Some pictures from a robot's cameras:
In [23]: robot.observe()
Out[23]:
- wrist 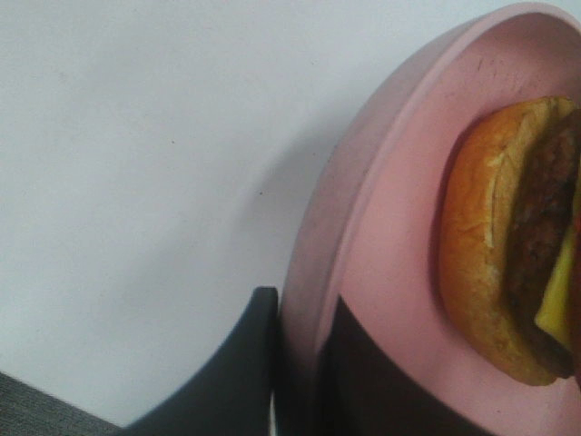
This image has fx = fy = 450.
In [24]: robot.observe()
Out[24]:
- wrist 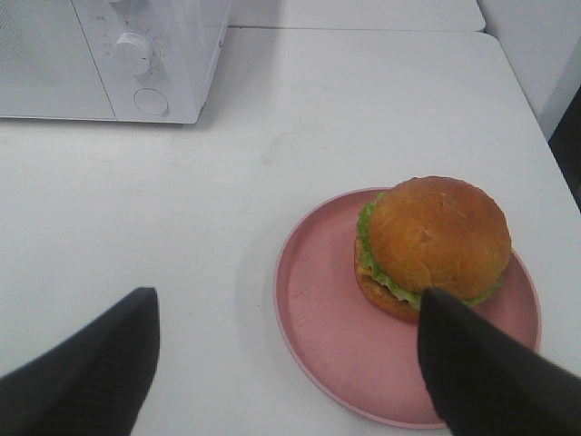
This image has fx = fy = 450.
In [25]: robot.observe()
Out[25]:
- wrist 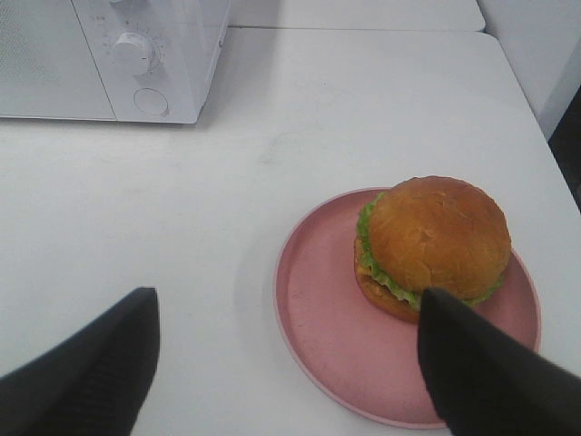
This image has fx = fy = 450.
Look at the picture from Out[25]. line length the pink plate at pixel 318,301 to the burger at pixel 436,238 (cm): 12
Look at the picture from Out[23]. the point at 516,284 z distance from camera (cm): 13
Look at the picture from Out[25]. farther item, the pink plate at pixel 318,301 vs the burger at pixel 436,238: pink plate
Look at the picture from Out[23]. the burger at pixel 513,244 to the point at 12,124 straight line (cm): 20
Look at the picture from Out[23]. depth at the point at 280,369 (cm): 10
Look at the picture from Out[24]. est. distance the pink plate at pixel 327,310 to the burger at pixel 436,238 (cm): 12
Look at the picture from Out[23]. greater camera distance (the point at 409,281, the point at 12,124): point at 12,124
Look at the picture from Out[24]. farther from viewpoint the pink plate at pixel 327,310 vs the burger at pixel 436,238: pink plate
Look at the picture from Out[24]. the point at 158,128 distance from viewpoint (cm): 54
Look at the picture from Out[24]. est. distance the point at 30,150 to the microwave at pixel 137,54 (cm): 19
